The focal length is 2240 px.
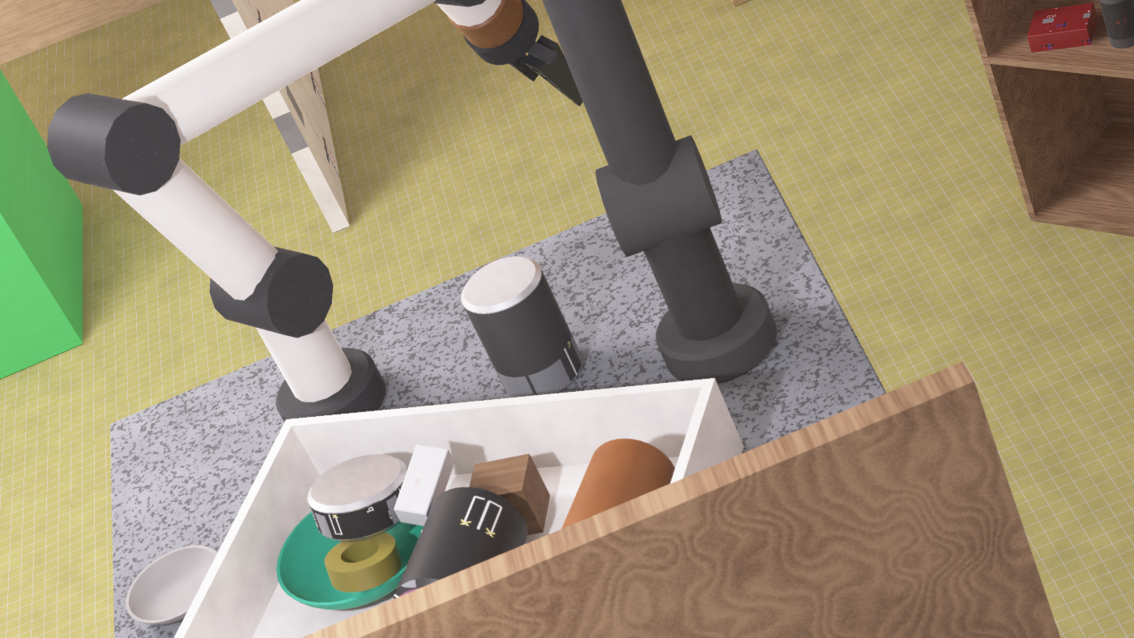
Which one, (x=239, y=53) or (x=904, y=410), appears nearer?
(x=904, y=410)

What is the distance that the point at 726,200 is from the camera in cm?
209.0

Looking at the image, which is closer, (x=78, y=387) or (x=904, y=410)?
(x=904, y=410)

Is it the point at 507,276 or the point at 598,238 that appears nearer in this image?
the point at 507,276

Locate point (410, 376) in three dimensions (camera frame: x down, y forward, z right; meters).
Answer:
(0.052, 2.054, -0.144)

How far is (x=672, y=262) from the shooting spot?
6.000 ft

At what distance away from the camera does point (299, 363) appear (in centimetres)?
198.7

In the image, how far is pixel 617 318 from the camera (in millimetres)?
2007

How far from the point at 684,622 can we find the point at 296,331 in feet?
2.411

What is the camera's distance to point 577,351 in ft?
6.437

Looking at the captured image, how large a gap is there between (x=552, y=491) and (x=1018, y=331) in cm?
152.7

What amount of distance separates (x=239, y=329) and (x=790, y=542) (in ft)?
9.163

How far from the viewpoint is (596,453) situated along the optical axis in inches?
68.50

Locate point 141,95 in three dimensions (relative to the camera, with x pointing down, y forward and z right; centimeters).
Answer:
(-18.2, 182.2, -34.7)

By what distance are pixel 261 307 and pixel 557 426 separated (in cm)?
28.9

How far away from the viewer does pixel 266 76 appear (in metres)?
1.864

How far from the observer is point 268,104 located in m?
3.954

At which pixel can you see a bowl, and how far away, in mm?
(169, 585), 1932 mm
